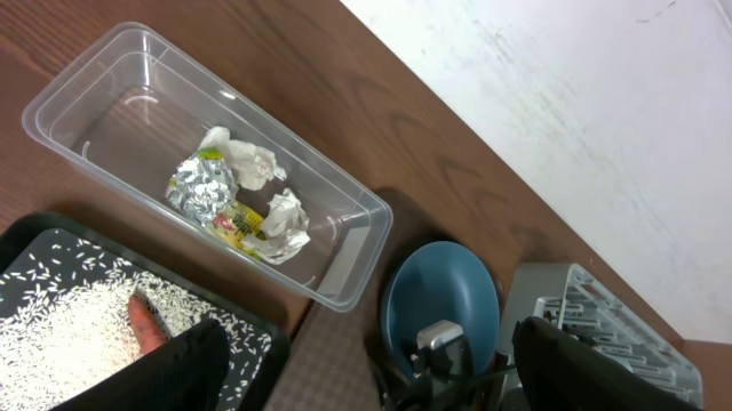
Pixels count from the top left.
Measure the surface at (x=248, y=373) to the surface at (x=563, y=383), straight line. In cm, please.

~40.7 cm

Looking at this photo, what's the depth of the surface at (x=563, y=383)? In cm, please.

~6.8 cm

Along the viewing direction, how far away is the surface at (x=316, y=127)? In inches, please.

~20.0 in

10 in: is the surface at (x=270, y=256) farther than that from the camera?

yes

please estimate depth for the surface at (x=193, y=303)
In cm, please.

~39.0 cm

